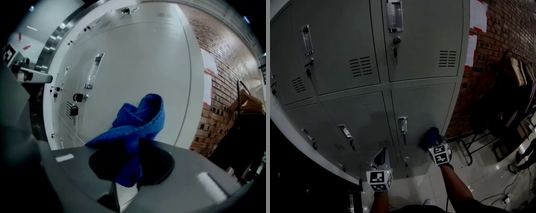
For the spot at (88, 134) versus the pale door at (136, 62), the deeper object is the spot at (88, 134).
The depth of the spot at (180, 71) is 3.3 inches.
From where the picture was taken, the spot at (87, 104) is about 5.6 inches away.
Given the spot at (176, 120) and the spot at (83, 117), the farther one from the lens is the spot at (83, 117).
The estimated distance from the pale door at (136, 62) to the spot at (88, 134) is 8.3 inches.
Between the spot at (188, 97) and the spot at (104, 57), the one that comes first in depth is the spot at (188, 97).
